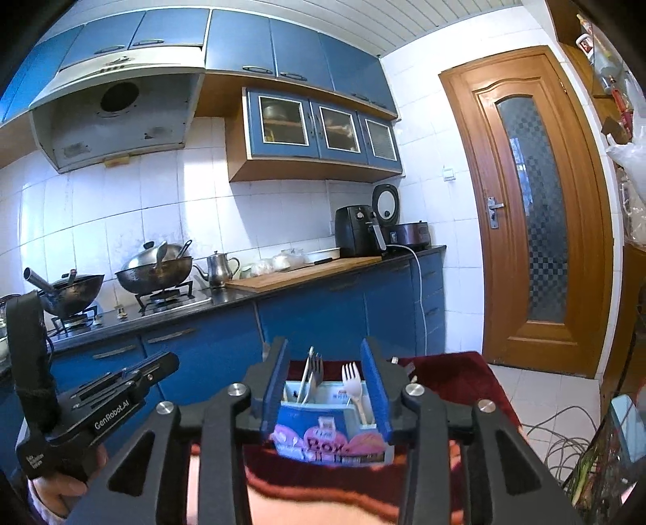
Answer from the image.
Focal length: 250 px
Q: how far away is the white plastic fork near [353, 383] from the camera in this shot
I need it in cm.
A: about 33.3 centimetres
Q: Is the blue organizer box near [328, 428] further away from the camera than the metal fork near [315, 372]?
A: nope
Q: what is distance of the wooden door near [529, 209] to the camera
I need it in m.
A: about 0.943 metres
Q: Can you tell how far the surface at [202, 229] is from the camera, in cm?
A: about 109.4 centimetres
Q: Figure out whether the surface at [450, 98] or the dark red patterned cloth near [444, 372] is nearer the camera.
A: the dark red patterned cloth near [444, 372]
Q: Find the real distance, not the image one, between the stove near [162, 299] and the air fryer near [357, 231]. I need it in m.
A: about 0.977 metres
